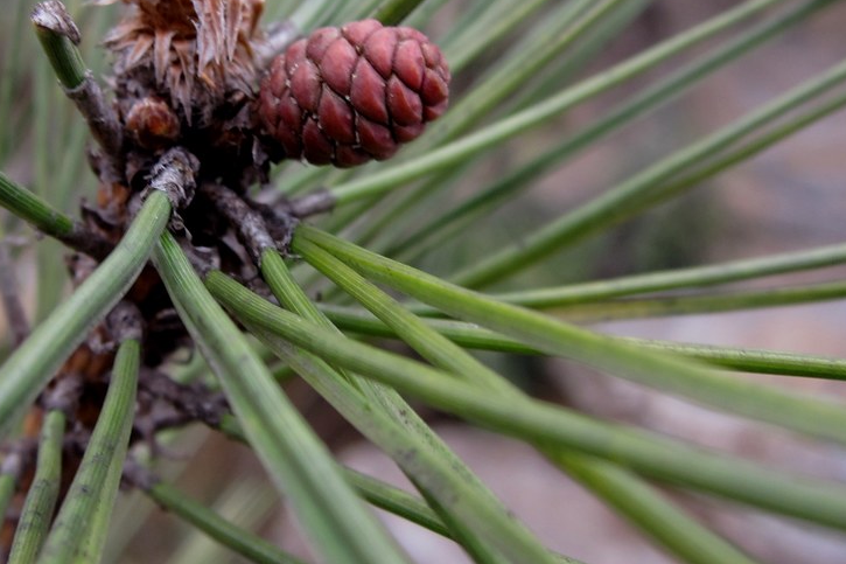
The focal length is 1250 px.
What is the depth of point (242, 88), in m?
0.102
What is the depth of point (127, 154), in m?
0.102
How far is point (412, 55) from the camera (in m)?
0.093
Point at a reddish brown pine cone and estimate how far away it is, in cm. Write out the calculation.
Pixel: (354, 92)
Edge pixels: (258, 117), (446, 69)
Span in the image = √((446 − 258)² + (117 − 69)²) = 194 px
True span ≈ 1.5 cm
Depth = focal length × true span ÷ span in the image = 1250 × 1.5 ÷ 194 = 9.7 cm
